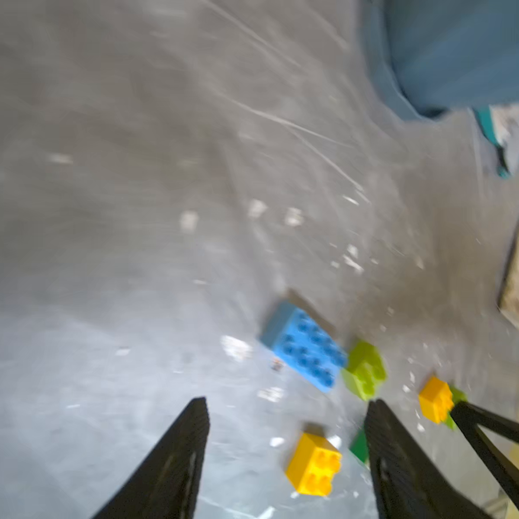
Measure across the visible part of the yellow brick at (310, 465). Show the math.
Physical size ≈ 3.5 cm
Edges: (292, 458), (334, 474)
Apparent size = sqrt((334 - 292)^2 + (474 - 458)^2) = 45 px
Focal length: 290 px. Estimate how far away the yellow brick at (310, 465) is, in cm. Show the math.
Distance = focal length * physical size / apparent size = 290 * 3.5 / 45 = 22.6 cm
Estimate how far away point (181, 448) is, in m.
0.073
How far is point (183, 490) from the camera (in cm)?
7.7
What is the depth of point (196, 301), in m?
0.167
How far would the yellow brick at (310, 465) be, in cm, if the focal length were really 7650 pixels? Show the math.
Distance = focal length * physical size / apparent size = 7650 * 3.5 / 45 = 595.0 cm
